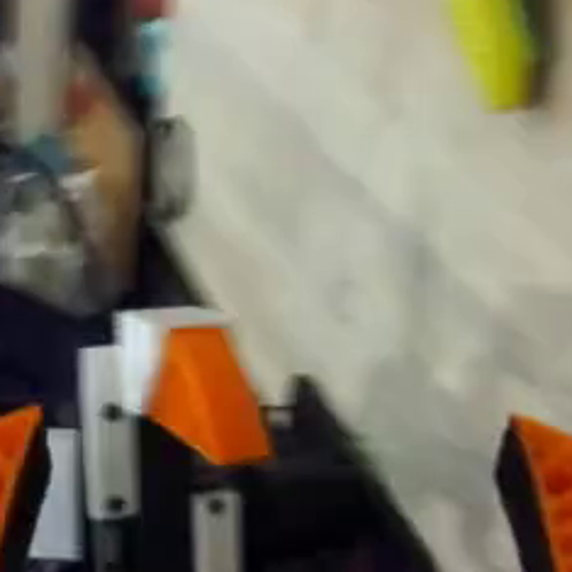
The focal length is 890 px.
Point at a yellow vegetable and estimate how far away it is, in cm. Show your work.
Pixel: (495, 27)
Opposite edges: (457, 41), (526, 23)
Span in the image = √((526 − 457)² + (41 − 23)²) = 71 px
Physical span ≈ 2.8 cm
Depth = focal length × physical span / span in the image = 890 × 2.8 / 71 = 35.1 cm
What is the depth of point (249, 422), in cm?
29.3
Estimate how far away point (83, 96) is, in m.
1.769
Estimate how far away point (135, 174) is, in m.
1.448
